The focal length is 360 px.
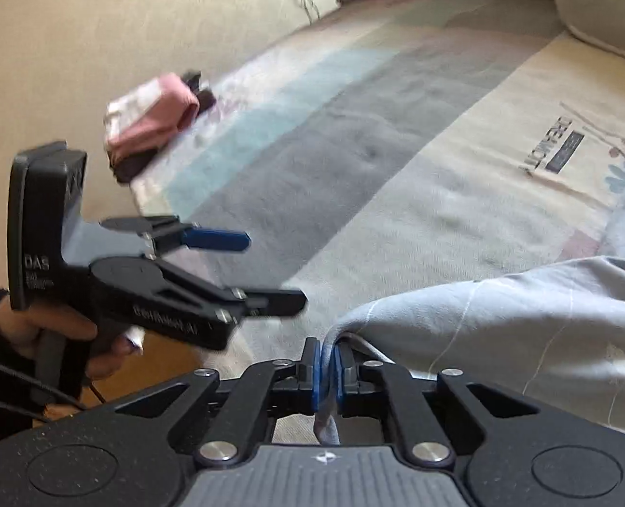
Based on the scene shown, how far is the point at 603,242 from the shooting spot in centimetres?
19.8

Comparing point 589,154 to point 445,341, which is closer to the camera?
point 445,341

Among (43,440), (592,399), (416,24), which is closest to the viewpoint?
(43,440)

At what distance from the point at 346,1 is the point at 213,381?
1.356 meters

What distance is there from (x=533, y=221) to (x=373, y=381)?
0.218m

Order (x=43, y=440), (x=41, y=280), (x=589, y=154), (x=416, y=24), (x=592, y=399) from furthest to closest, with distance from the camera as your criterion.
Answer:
1. (x=416, y=24)
2. (x=589, y=154)
3. (x=41, y=280)
4. (x=592, y=399)
5. (x=43, y=440)

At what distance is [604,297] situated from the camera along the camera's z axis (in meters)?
0.160

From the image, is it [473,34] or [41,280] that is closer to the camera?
[41,280]

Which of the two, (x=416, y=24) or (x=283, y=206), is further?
(x=416, y=24)

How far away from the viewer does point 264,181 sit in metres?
0.446

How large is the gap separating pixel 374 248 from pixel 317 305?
66 mm

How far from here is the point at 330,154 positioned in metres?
0.412

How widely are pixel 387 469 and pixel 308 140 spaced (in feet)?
1.480

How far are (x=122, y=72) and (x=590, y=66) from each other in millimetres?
1599

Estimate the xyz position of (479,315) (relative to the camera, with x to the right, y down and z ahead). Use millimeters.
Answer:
(78, 29, 153)

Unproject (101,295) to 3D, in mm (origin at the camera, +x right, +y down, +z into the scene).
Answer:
(-104, 20, 154)

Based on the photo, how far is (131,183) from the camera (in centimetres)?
75.7

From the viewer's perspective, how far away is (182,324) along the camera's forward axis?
0.156 meters

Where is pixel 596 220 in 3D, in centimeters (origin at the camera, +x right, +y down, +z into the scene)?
(21.6, -2.7, 21.1)

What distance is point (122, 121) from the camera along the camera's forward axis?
745 mm

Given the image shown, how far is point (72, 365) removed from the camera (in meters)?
0.190

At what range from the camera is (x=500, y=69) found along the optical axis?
385 millimetres

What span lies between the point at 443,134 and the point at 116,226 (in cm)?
31.9
